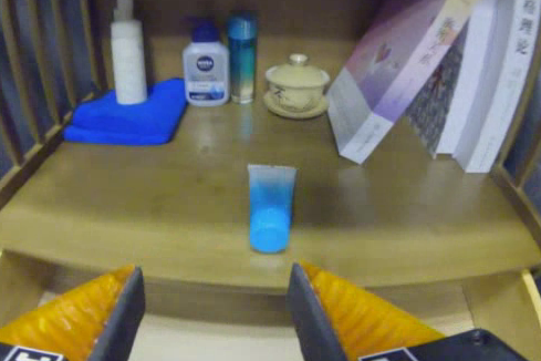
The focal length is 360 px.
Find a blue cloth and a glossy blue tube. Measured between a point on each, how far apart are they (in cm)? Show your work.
Blue cloth: pixel (108, 123), depth ≈ 42.2 cm
Glossy blue tube: pixel (271, 178), depth ≈ 32.3 cm
Difference in the image plane ≈ 19.5 cm
Depth difference = 42.2 - 32.3 = 9.9 cm
Distance = sqrt(difference in the image plane^2 + depth difference^2) = sqrt(19.5^2 + 9.9^2) = 21.9 cm
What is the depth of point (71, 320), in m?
0.092
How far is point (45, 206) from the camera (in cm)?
31.3
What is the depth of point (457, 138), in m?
0.352
